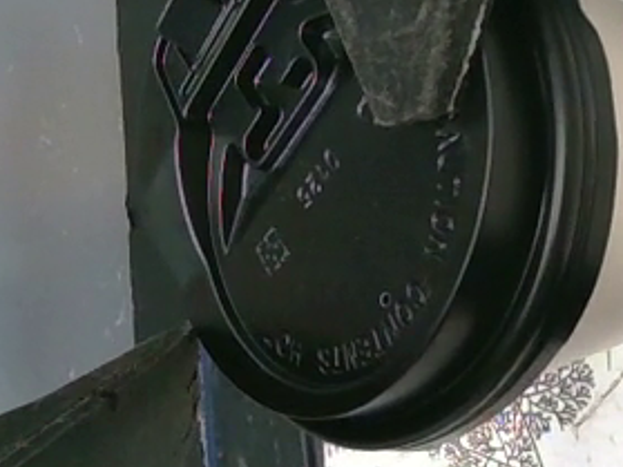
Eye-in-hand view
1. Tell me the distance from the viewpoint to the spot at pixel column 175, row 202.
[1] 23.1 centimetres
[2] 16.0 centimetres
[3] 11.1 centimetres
[2]
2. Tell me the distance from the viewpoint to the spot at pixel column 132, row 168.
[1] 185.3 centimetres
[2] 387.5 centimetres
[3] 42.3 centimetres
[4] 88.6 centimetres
[3]
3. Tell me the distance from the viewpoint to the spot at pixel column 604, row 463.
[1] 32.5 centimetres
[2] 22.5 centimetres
[2]
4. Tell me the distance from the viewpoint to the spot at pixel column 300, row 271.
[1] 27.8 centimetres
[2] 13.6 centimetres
[2]
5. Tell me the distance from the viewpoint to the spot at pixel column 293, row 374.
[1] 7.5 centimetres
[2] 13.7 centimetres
[2]
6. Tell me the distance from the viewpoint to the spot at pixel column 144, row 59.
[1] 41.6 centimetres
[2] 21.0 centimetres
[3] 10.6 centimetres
[1]
